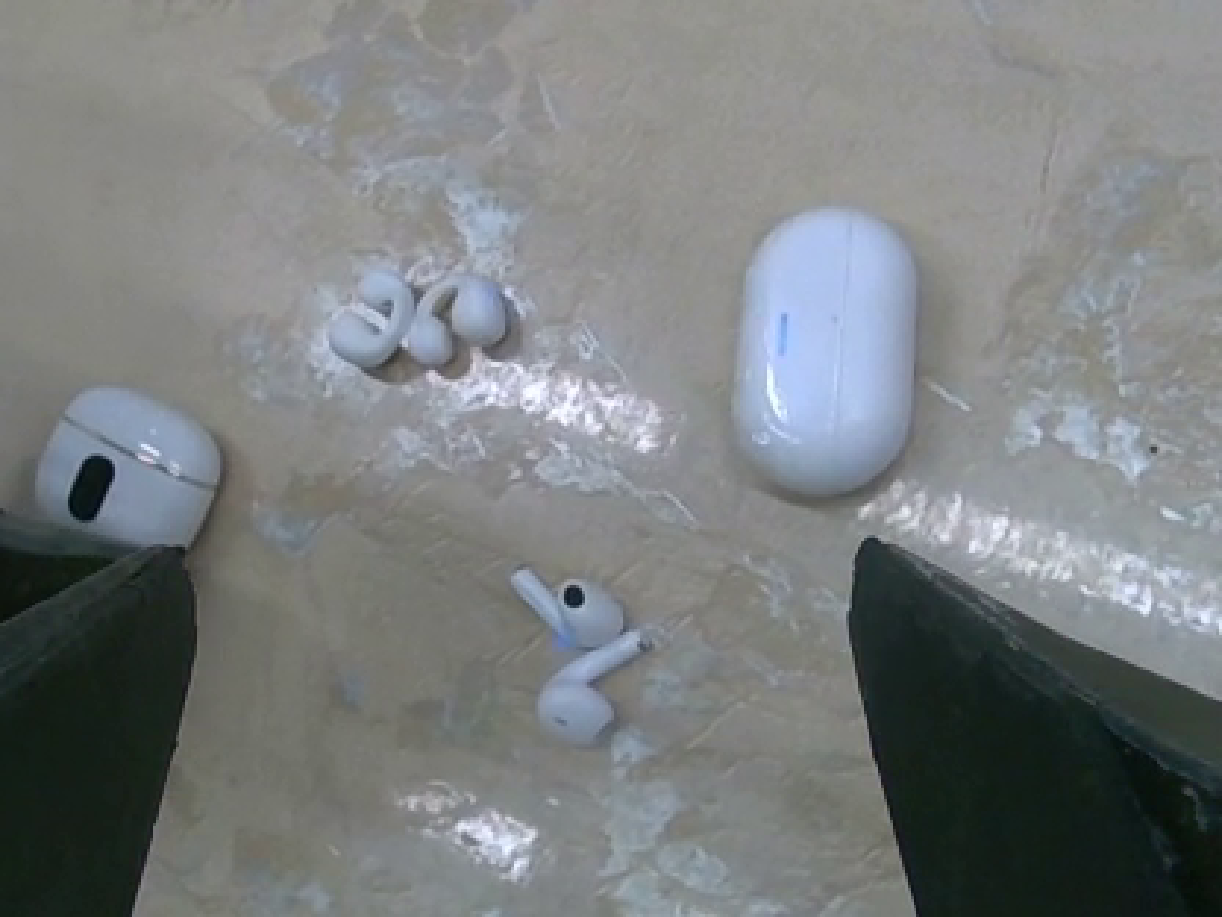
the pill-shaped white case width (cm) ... 4.0
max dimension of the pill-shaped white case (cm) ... 6.7
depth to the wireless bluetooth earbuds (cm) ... 27.1
